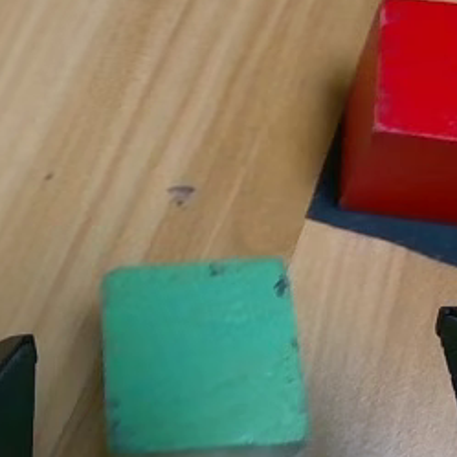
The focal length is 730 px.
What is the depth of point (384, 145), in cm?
17.4
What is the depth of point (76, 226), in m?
0.20
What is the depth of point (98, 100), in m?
0.21
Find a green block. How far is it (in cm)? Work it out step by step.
Position in the image: (202, 362)
Edge pixels: (103, 369), (301, 360)
Size in the image = √((301 - 103)² + (369 - 360)²) = 198 px
True size ≈ 4.2 cm
Depth = focal length × true size / size in the image = 730 × 4.2 / 198 = 15.5 cm
